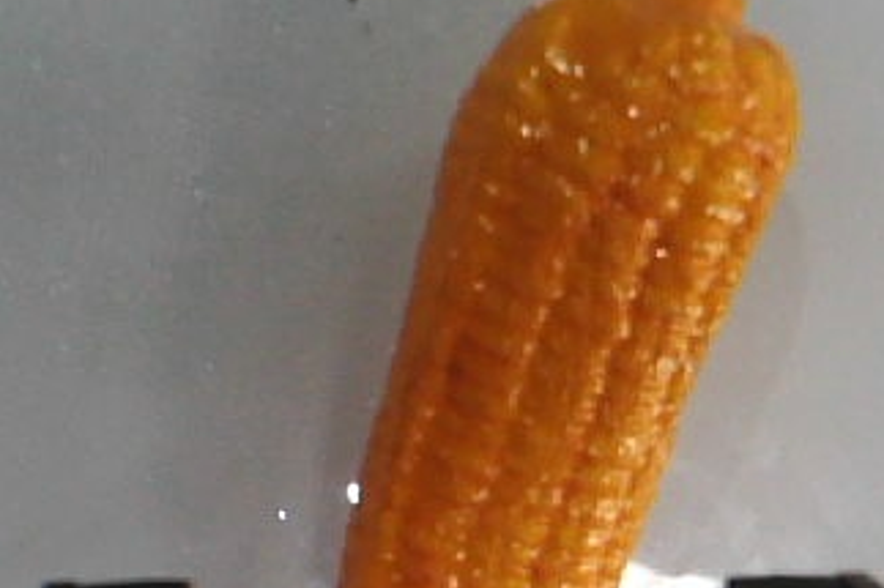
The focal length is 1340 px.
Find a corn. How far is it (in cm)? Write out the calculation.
Pixel: (619, 146)
Opposite edges: (395, 357), (664, 464)
Size in pixels = √((664 - 395)² + (464 - 357)²) = 289 px
Physical size ≈ 3.9 cm
Depth = focal length × physical size / size in pixels = 1340 × 3.9 / 289 = 18.1 cm
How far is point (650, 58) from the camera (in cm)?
17.0
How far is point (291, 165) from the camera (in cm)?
21.5
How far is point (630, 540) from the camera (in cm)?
18.6
